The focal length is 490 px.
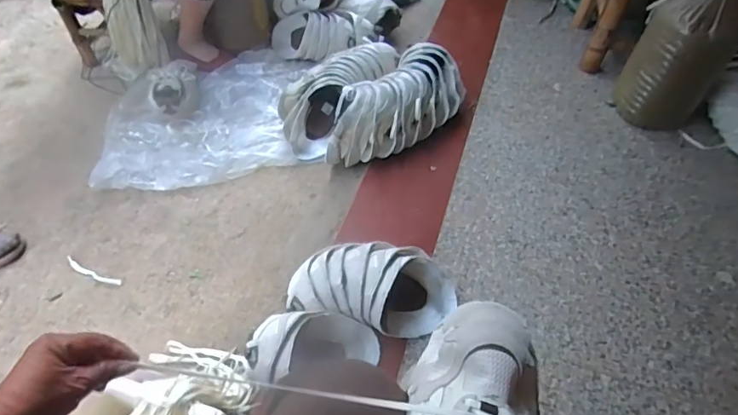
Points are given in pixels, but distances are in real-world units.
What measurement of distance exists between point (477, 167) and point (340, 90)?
0.416 metres

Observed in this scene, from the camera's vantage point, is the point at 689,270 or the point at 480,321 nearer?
the point at 480,321

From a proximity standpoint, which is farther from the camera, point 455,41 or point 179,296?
point 455,41

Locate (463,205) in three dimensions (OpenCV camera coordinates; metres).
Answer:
(0.227, -0.004, 1.168)

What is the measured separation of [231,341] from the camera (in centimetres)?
97.3

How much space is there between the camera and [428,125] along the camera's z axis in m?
1.273

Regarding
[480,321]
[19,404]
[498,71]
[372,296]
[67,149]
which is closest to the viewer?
[19,404]

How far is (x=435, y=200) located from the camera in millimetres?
1177

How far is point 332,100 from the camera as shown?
1320mm

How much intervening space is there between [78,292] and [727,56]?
1.664 meters

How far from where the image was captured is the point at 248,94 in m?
1.464

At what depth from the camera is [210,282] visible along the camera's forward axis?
1.068m

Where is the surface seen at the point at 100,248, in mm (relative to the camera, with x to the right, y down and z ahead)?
(-639, 97, 1152)

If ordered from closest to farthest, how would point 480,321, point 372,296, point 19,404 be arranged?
point 19,404, point 480,321, point 372,296

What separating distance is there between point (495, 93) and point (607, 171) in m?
0.388

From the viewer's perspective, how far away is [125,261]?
1.131 metres

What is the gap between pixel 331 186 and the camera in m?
1.215

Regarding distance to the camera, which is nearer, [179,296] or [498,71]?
[179,296]

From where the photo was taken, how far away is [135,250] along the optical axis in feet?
3.766

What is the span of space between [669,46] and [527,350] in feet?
3.717

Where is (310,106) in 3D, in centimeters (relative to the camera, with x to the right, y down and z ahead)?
(-15.8, -27.3, 130.9)

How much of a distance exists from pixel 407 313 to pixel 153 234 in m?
0.649

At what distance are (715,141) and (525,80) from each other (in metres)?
0.558
